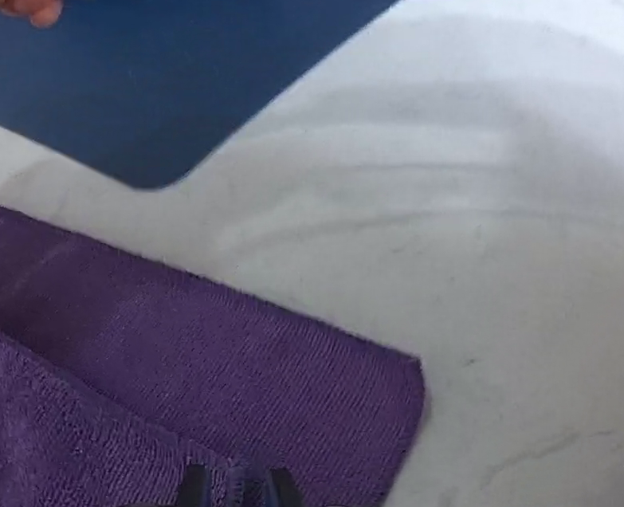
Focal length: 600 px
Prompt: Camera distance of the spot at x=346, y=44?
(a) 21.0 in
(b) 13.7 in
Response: b

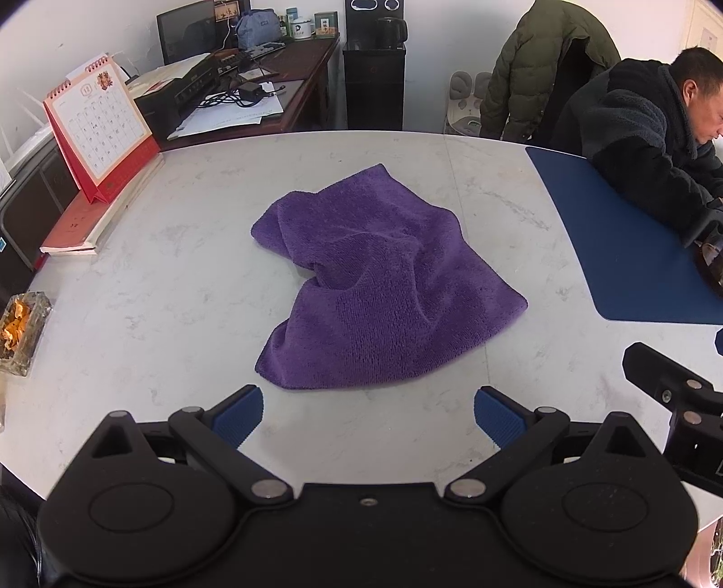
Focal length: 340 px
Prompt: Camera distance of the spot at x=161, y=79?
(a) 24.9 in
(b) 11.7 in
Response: a

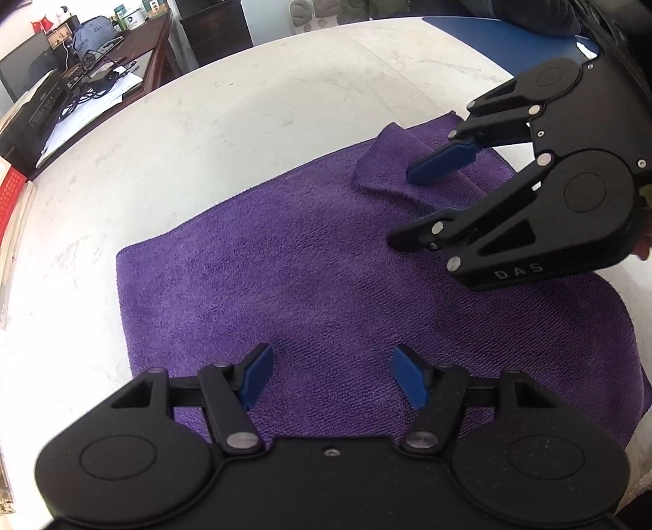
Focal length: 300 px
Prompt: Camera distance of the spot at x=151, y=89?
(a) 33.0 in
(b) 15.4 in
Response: b

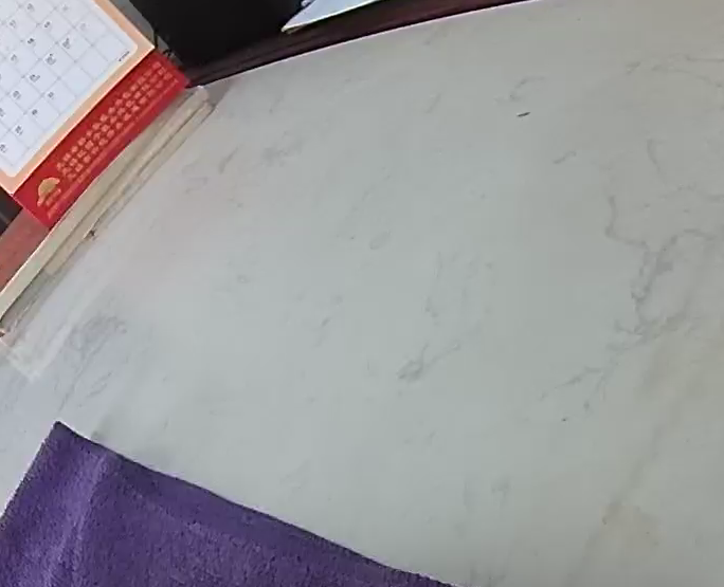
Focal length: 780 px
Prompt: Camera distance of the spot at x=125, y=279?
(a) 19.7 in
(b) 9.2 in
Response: a

